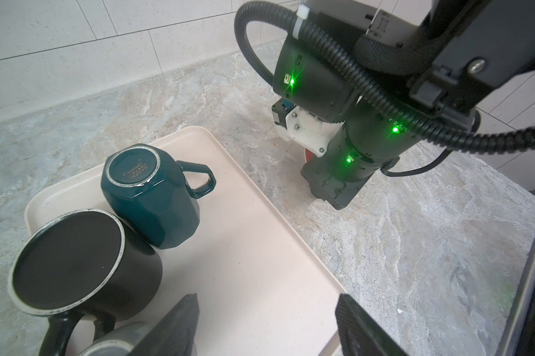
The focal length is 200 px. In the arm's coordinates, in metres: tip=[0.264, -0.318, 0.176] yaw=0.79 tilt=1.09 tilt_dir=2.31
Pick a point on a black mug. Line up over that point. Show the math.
Black mug: pixel (87, 267)
Going straight down, the gripper lands at: (254, 321)
Offset right in the picture ≈ -0.136 m
Offset up in the picture ≈ 0.027 m
Picture right, in the arm's axes = (cos(yaw), sin(yaw)) = (cos(0.79), sin(0.79)) = (0.704, 0.710)
Picture up, in the arm's axes = (-sin(yaw), cos(yaw)) = (-0.710, 0.704)
Move = offset right × picture right + offset up × picture up = -0.136 × (0.704, 0.710) + 0.027 × (-0.710, 0.704) = (-0.115, -0.078) m
New position = tip + move = (0.264, -0.318) + (-0.115, -0.078) = (0.149, -0.396) m
Distance to move = √((-0.115)² + (-0.078)²) = 0.139 m
Lined up before the move (within 0.02 m)? 0.139 ≥ 0.02, so no
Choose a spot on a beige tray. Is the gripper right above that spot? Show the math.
Beige tray: pixel (267, 291)
Going straight down, the gripper lands at: (254, 321)
Offset right in the picture ≈ 0.015 m
Offset up in the picture ≈ 0.029 m
Picture right, in the arm's axes = (cos(yaw), sin(yaw)) = (cos(0.79), sin(0.79)) = (0.704, 0.710)
Picture up, in the arm's axes = (-sin(yaw), cos(yaw)) = (-0.710, 0.704)
Move = offset right × picture right + offset up × picture up = 0.015 × (0.704, 0.710) + 0.029 × (-0.710, 0.704) = (-0.010, 0.031) m
New position = tip + move = (0.264, -0.318) + (-0.010, 0.031) = (0.254, -0.287) m
Distance to move = √((-0.010)² + 0.031²) = 0.033 m
Lined up (within 0.02 m)? 0.033 ≥ 0.02, so no
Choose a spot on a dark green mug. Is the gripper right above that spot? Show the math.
Dark green mug: pixel (150, 195)
Going straight down, the gripper lands at: (254, 321)
Offset right in the picture ≈ -0.102 m
Offset up in the picture ≈ 0.085 m
Picture right, in the arm's axes = (cos(yaw), sin(yaw)) = (cos(0.79), sin(0.79)) = (0.704, 0.710)
Picture up, in the arm's axes = (-sin(yaw), cos(yaw)) = (-0.710, 0.704)
Move = offset right × picture right + offset up × picture up = -0.102 × (0.704, 0.710) + 0.085 × (-0.710, 0.704) = (-0.132, -0.013) m
New position = tip + move = (0.264, -0.318) + (-0.132, -0.013) = (0.132, -0.331) m
Distance to move = √((-0.132)² + (-0.013)²) = 0.133 m
Lined up (within 0.02 m)? 0.133 ≥ 0.02, so no
